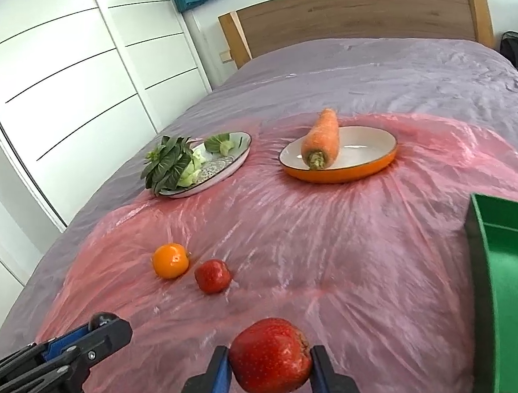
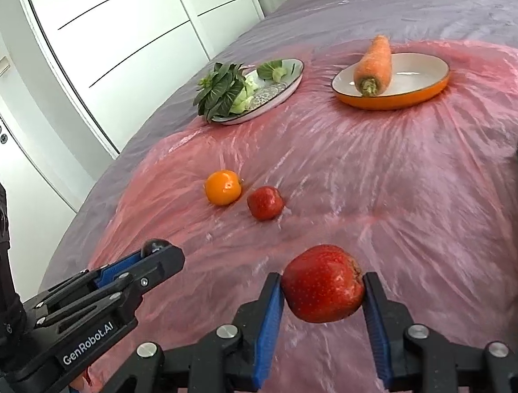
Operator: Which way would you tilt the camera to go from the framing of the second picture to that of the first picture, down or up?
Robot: up
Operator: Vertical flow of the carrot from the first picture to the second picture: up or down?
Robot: up
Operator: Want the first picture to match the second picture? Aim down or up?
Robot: down
